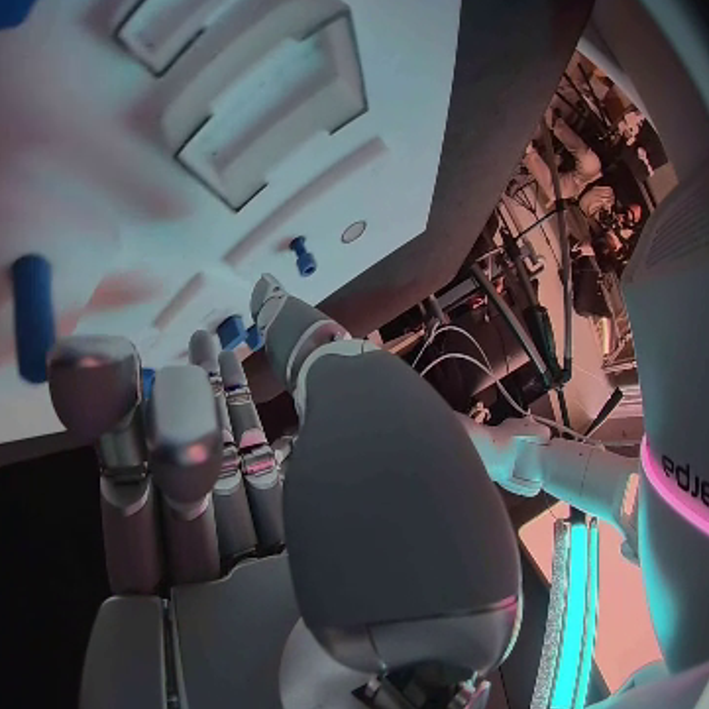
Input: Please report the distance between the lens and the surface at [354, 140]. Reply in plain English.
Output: 0.132 metres.
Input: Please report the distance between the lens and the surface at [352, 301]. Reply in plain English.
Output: 0.377 metres.
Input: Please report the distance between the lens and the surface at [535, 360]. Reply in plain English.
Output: 0.629 metres.
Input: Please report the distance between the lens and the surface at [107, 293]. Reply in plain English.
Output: 0.100 metres.
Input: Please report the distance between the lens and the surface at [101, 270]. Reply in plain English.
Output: 0.088 metres.
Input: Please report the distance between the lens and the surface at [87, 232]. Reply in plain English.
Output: 0.070 metres.
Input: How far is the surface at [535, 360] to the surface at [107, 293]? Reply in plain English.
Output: approx 0.810 metres
